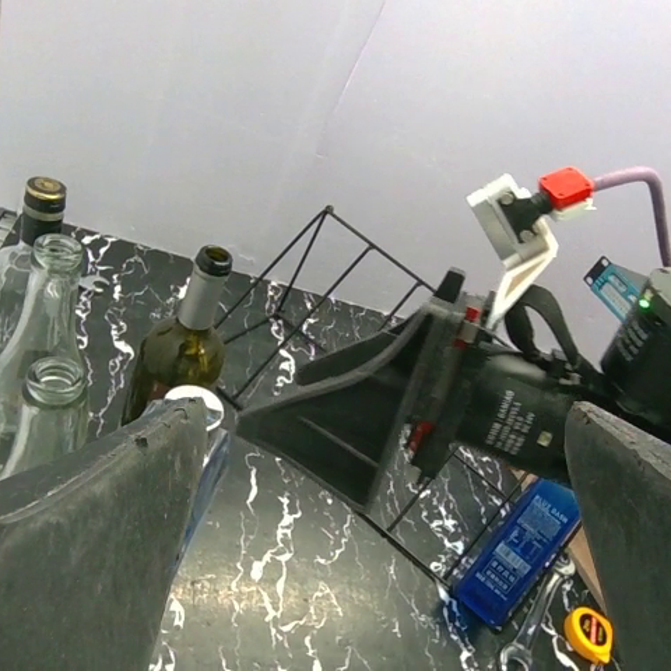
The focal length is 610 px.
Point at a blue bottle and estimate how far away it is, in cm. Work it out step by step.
Pixel: (524, 544)
Edge pixels: (495, 533), (544, 568)
Size in pixels = √((544 − 495)² + (568 − 533)²) = 60 px
Real size ≈ 6.4 cm
Depth = focal length × real size / size in pixels = 610 × 6.4 / 60 = 65.1 cm
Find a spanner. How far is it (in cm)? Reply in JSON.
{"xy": [520, 643], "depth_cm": 68.8}
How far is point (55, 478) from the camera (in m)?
0.093
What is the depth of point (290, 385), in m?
0.839
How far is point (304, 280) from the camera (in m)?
1.015
